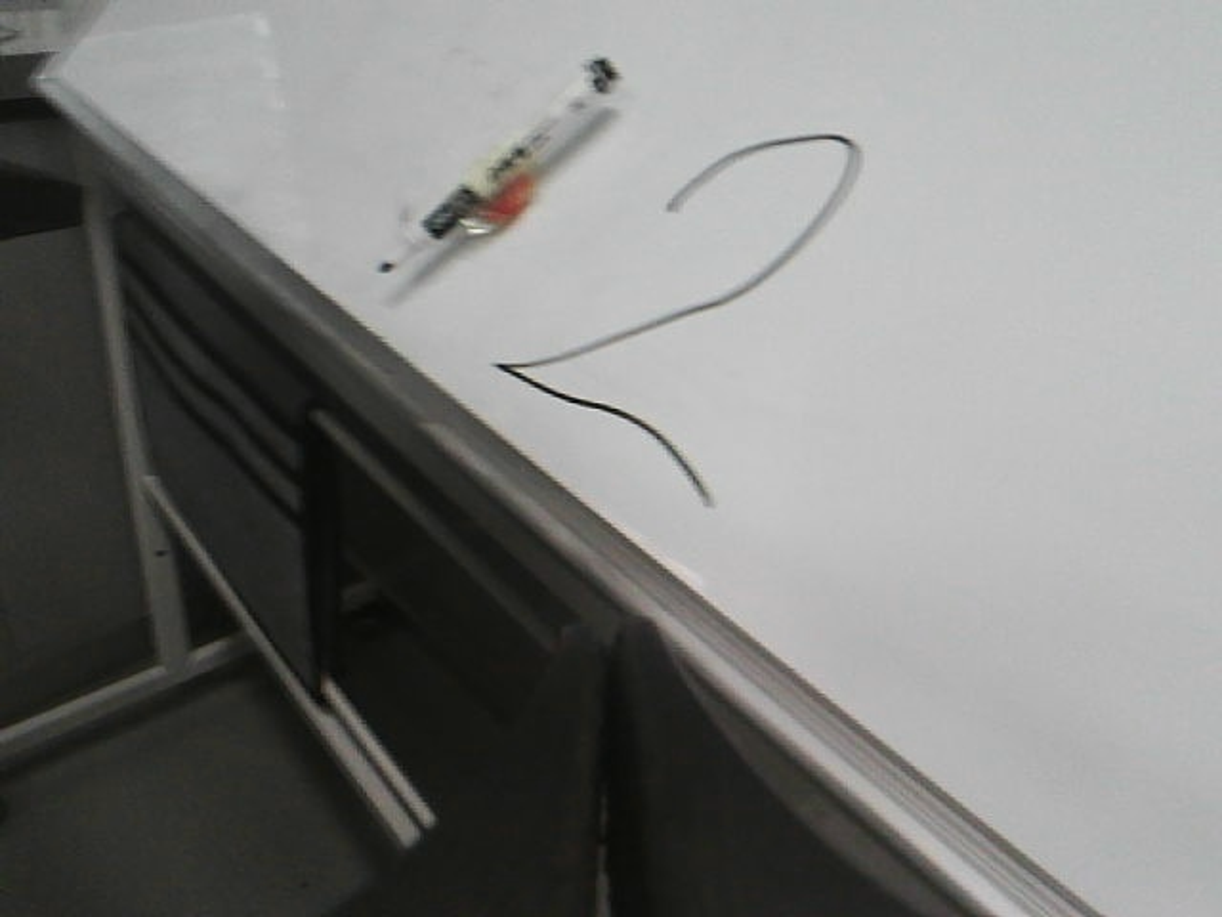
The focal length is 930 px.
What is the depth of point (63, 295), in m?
0.992
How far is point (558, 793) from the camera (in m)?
0.076
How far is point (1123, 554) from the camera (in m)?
0.255
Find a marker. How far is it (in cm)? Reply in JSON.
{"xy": [569, 113], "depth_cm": 41.6}
